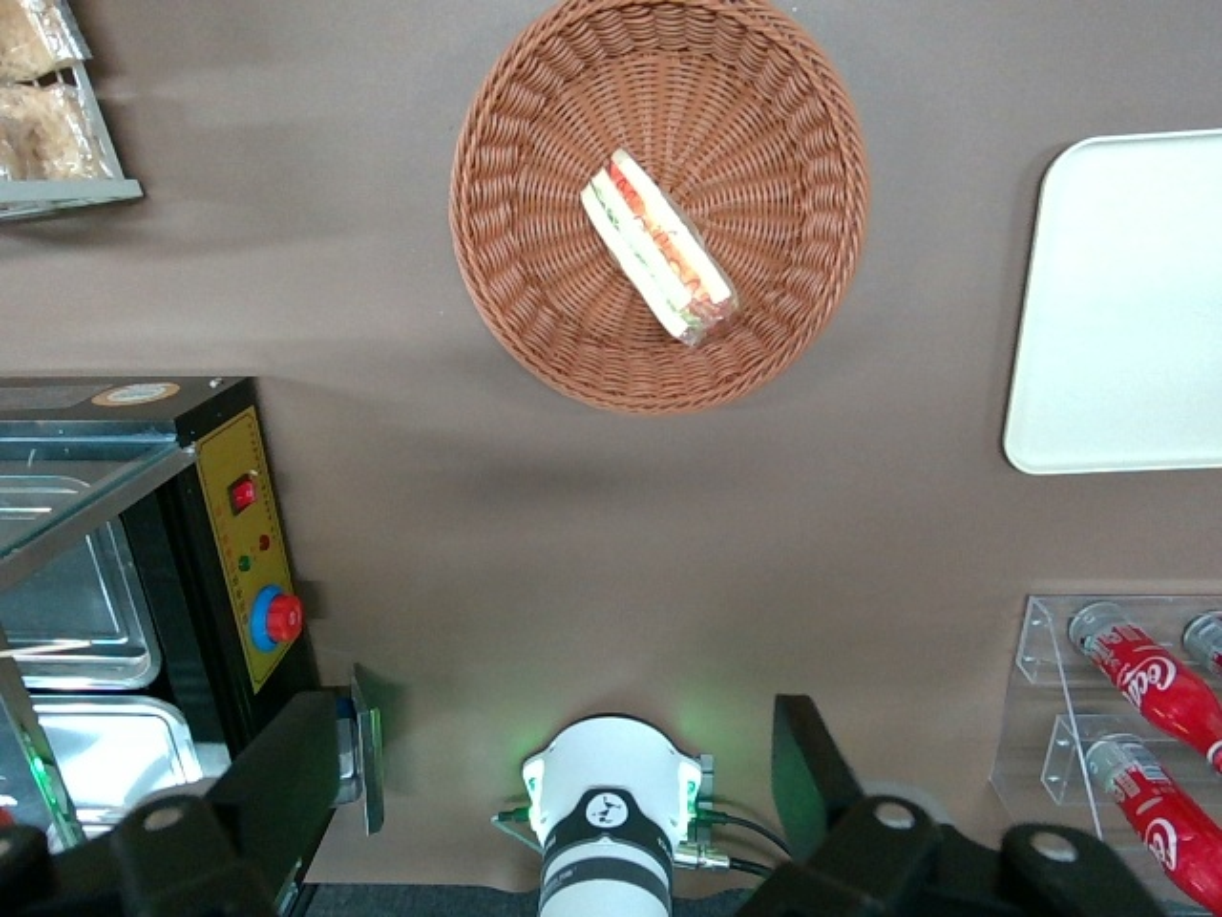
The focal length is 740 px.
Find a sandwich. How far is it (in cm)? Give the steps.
Location: (659, 249)
Edges: (622, 271), (689, 223)
Size in the image = sqrt((689 - 622)**2 + (271 - 223)**2) = 82 px
True size ~ 5.4 cm
Depth = focal length * true size / size in the image = 740 * 5.4 / 82 = 48.7 cm
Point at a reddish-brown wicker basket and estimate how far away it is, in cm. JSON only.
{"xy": [554, 306], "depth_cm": 58.9}
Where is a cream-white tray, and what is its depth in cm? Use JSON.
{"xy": [1127, 306], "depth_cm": 58.3}
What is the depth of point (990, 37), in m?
0.517
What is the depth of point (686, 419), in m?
0.636
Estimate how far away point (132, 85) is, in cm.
55.2
